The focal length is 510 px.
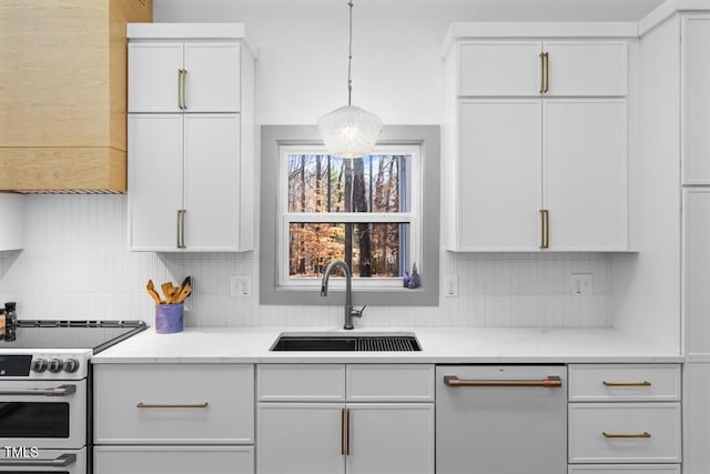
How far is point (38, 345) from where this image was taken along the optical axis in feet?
7.07

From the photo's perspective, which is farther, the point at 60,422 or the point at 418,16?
the point at 418,16

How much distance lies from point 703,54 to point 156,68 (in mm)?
2371

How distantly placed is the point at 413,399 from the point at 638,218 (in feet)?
4.36

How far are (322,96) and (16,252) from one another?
1.81 m

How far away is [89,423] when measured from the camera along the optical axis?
2.08 m

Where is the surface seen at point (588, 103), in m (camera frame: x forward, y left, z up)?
(2.35, -1.07, 0.61)

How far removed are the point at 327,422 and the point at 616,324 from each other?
1583 millimetres

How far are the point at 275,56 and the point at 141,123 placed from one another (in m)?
0.78

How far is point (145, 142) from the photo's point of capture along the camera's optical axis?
7.82ft

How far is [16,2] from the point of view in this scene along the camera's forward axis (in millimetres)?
2273

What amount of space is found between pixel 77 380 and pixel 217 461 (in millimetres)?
652

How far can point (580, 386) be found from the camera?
210 centimetres

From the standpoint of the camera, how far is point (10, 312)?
99.4 inches

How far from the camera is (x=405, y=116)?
8.81ft

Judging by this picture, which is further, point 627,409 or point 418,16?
point 418,16

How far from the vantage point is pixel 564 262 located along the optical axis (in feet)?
8.79

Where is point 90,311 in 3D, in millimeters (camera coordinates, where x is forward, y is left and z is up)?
(2703, 1398, -393)

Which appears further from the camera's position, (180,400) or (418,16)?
(418,16)

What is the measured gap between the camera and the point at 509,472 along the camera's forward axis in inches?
82.7

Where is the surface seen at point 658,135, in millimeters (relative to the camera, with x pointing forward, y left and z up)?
(2229, -1322, 440)
